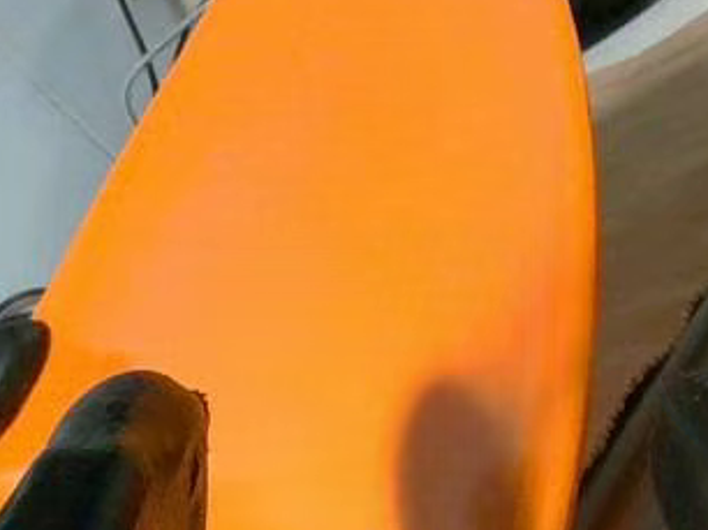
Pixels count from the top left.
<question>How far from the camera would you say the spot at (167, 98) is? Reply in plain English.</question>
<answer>In camera coordinates, the spot at (167, 98) has a depth of 0.262 m.</answer>
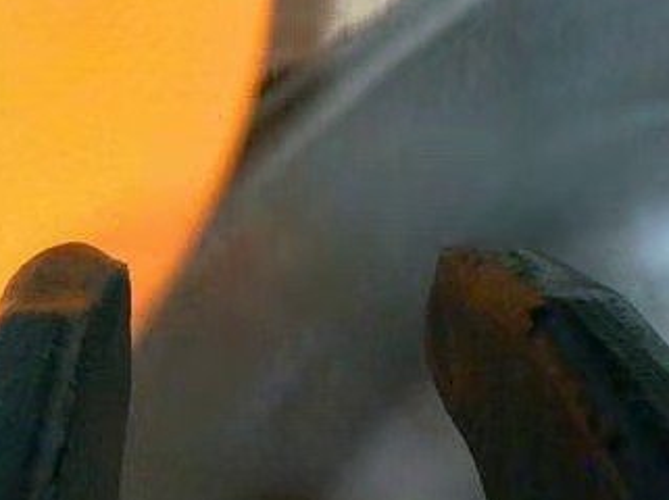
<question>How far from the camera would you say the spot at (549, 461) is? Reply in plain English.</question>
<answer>In camera coordinates, the spot at (549, 461) has a depth of 0.076 m.</answer>
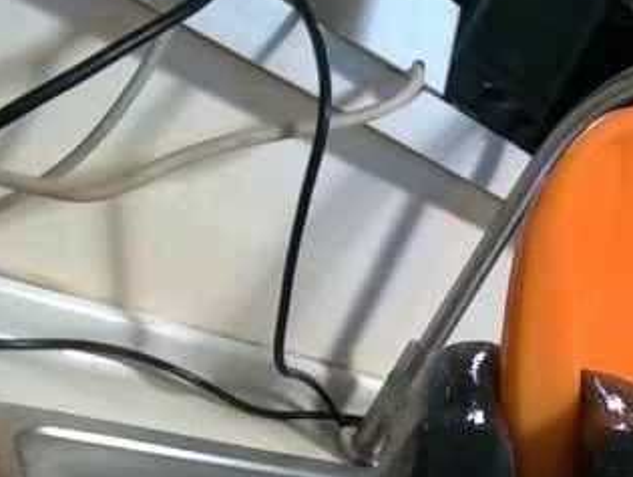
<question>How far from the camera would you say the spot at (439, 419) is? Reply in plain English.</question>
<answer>In camera coordinates, the spot at (439, 419) has a depth of 0.078 m.</answer>
